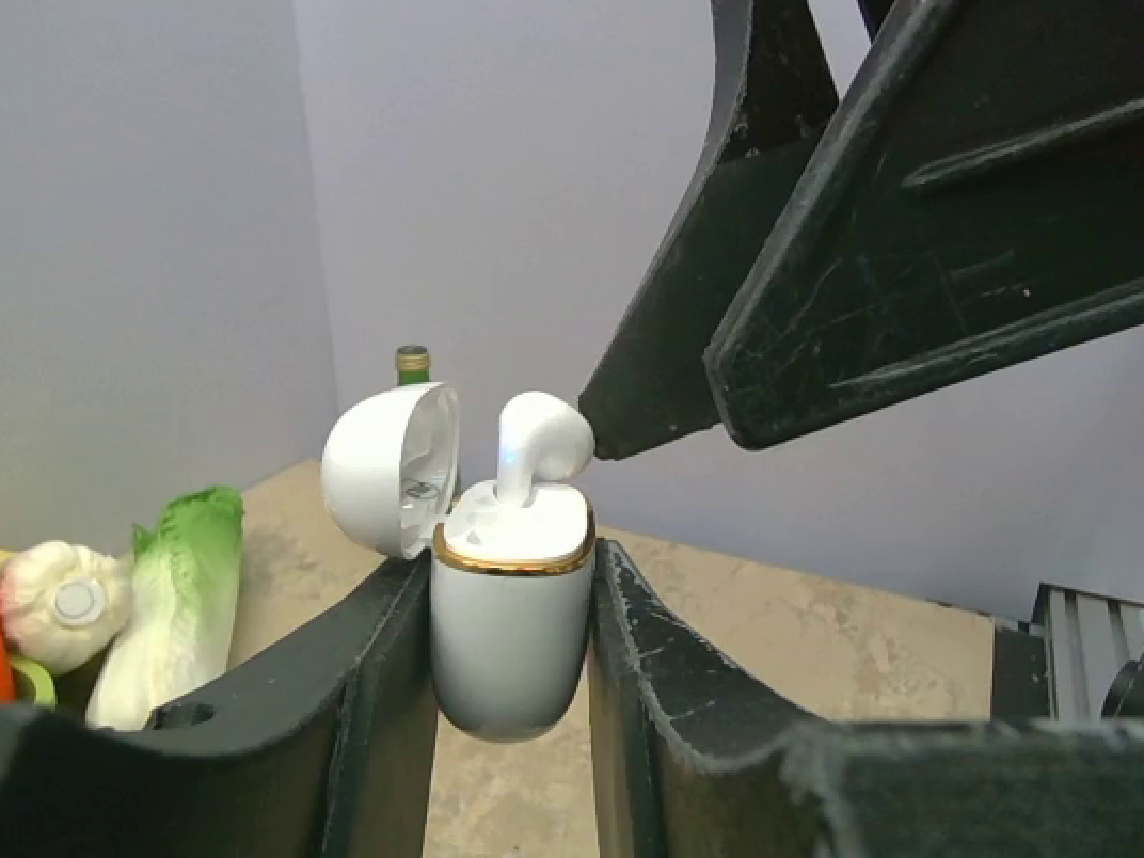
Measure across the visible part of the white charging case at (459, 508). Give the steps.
Real size ≈ 5.1 cm
Edges: (392, 391), (569, 701)
Size in the image = √((569 − 392)² + (701 − 391)²) = 357 px
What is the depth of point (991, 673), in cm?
58.8
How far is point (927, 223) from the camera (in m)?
0.097
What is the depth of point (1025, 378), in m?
0.625
